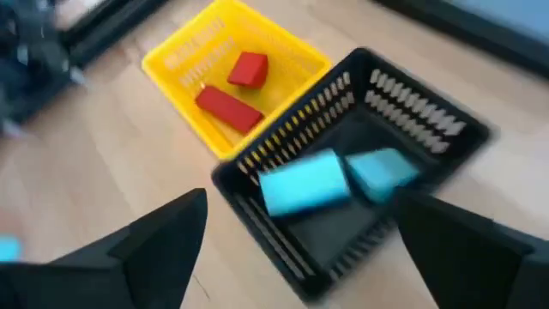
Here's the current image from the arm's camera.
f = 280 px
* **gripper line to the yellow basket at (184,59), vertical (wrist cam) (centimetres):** 4.5 up
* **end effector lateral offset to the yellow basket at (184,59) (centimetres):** 10.0 to the left
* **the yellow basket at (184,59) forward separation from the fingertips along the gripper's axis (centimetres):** 19.9
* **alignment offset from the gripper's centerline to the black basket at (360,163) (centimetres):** 5.3 to the right; 2.3 down
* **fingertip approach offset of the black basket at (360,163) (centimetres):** 9.1
